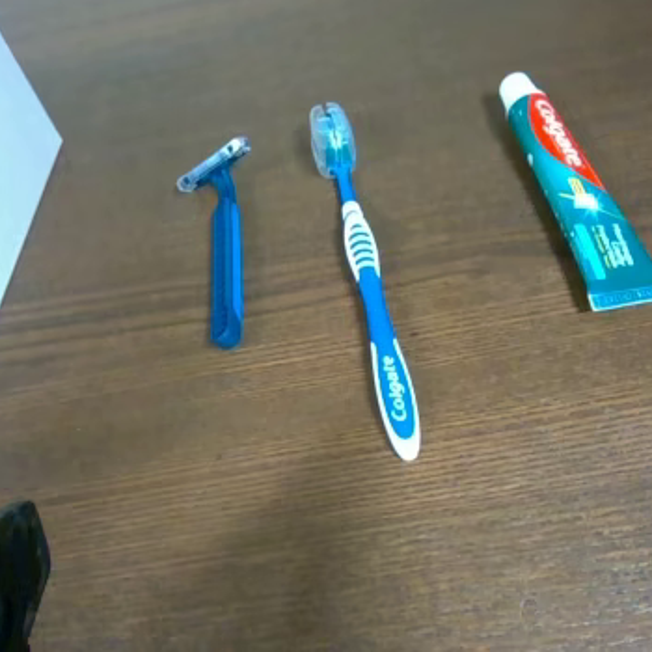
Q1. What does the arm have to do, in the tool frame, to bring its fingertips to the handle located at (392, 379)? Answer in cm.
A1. 2.1 right, then 4.7 down, then 12.8 forward

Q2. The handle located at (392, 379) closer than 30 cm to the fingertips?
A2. yes

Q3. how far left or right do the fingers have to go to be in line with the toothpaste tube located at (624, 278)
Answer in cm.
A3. 11.6 right

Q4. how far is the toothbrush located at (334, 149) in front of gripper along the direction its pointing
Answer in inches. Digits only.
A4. 9.4

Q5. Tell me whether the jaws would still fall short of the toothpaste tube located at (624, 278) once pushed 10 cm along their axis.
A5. yes

